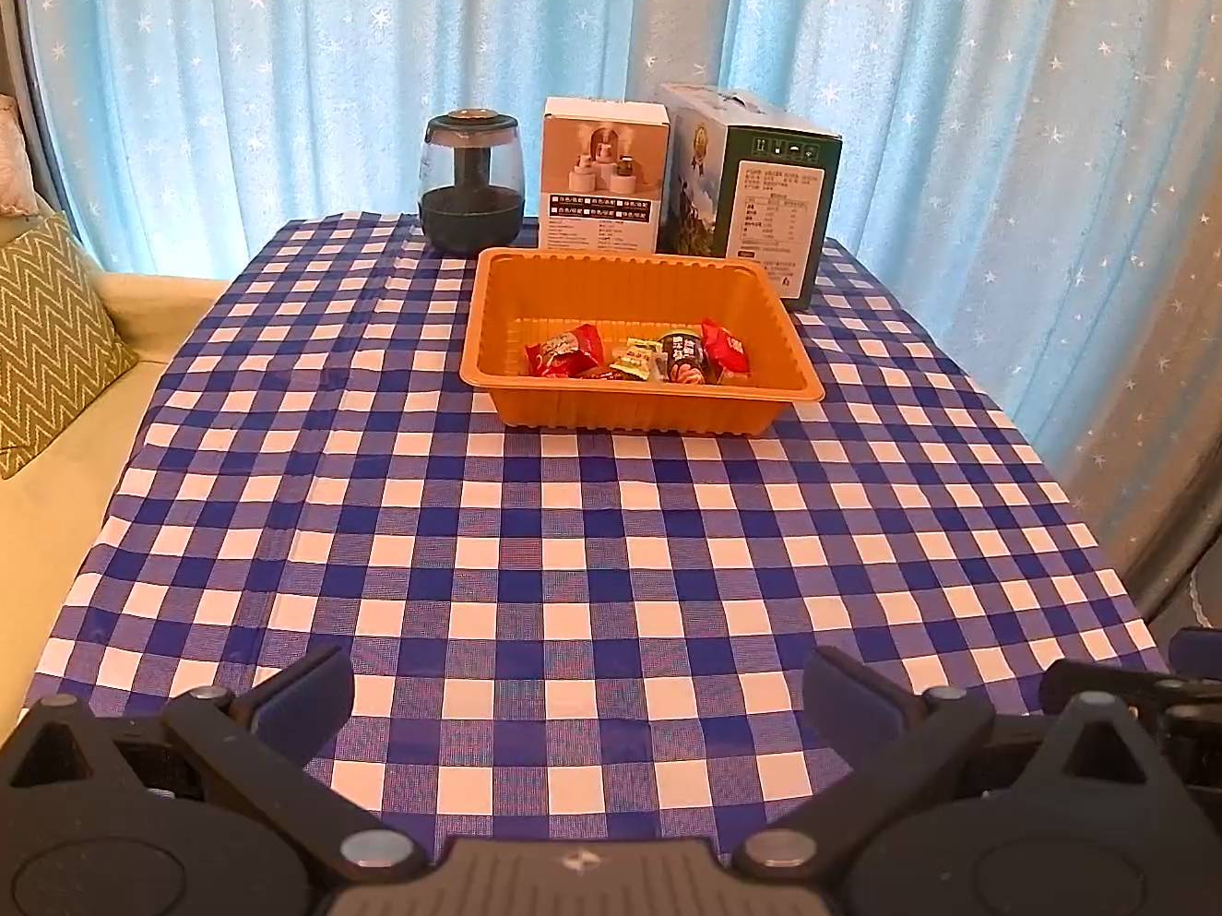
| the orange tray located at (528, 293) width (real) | 10.8 inches. |
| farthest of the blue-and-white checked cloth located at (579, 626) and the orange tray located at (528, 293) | The orange tray. |
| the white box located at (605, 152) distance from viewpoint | 26.5 inches. |
